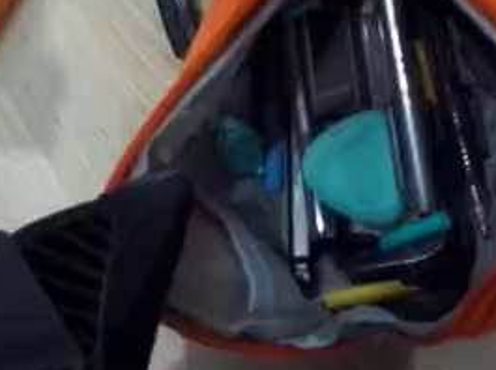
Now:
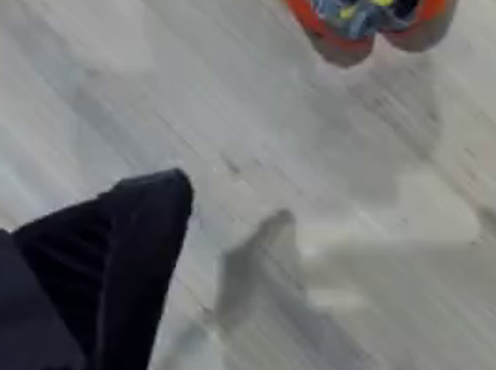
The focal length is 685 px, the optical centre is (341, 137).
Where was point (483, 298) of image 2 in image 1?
out of view
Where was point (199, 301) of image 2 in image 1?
out of view
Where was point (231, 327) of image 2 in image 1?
out of view
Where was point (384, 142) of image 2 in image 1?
out of view
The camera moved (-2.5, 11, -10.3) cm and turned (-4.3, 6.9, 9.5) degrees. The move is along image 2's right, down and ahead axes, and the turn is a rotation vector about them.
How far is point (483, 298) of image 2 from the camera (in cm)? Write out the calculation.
Same point in image 1: out of view, so can't triangulate
Depth by eye ≈ 36.0 cm
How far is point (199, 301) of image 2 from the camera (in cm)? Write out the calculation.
Same point in image 1: out of view, so can't triangulate
Depth by eye ≈ 36.2 cm
